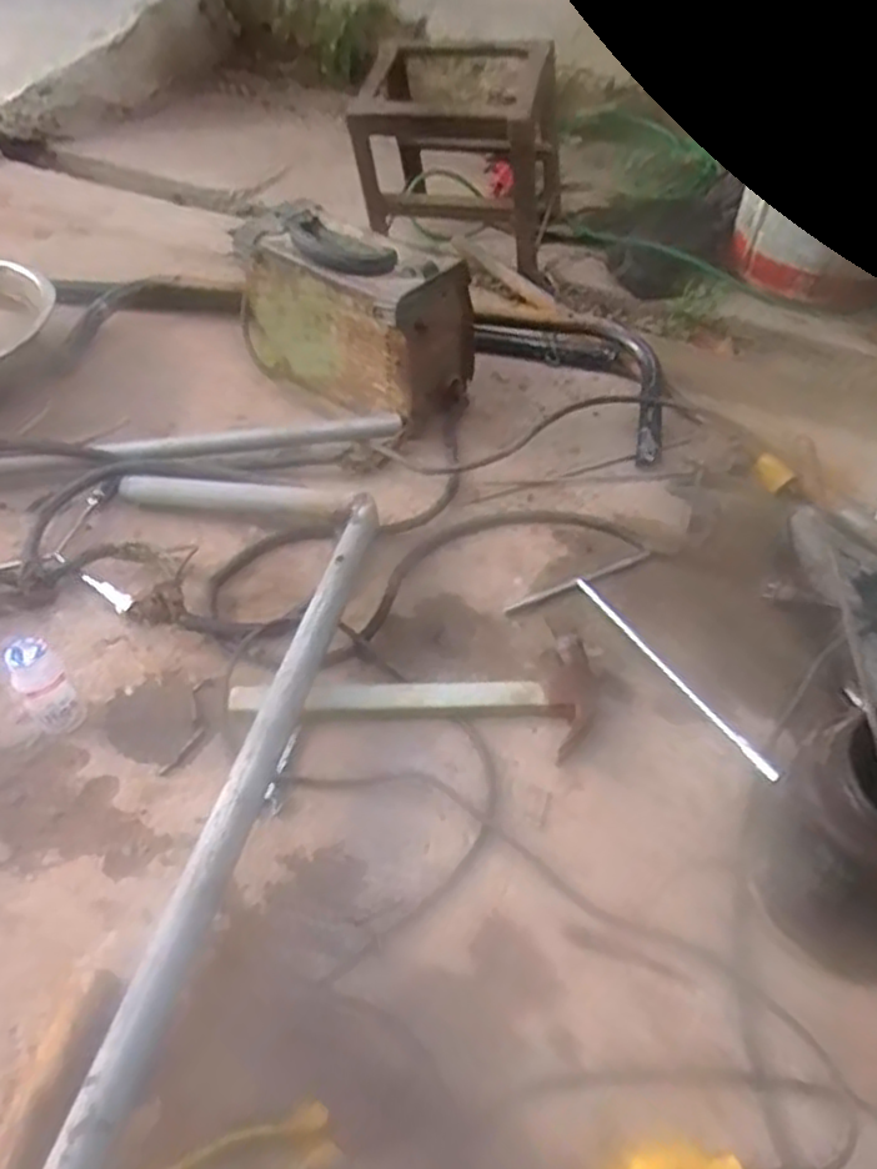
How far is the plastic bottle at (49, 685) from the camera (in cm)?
75.1
